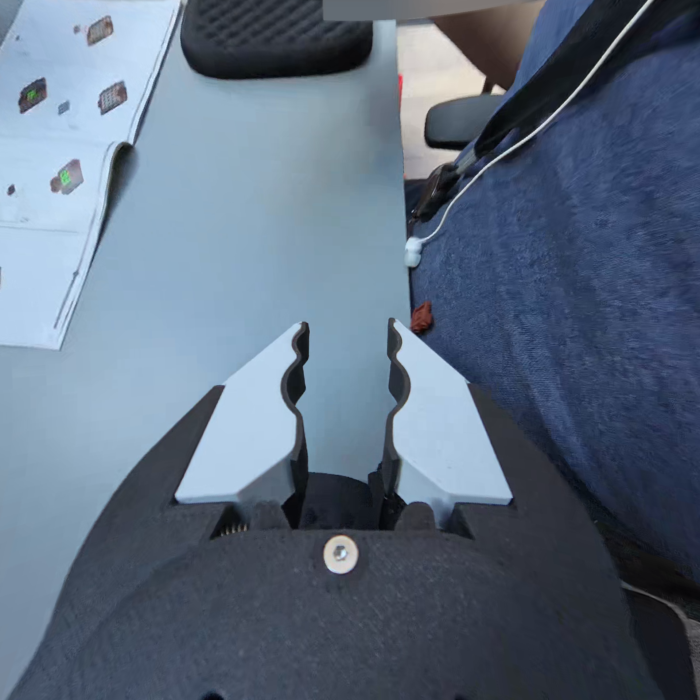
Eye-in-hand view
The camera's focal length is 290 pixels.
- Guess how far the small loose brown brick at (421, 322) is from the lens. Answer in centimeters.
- ~21 cm.
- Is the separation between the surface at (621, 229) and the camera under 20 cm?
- Yes.
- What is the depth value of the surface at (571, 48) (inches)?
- ~5 in.
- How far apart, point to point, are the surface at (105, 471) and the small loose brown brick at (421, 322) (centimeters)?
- ~23 cm.
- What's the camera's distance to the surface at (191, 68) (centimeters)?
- ~28 cm.
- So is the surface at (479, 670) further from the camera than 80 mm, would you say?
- No.
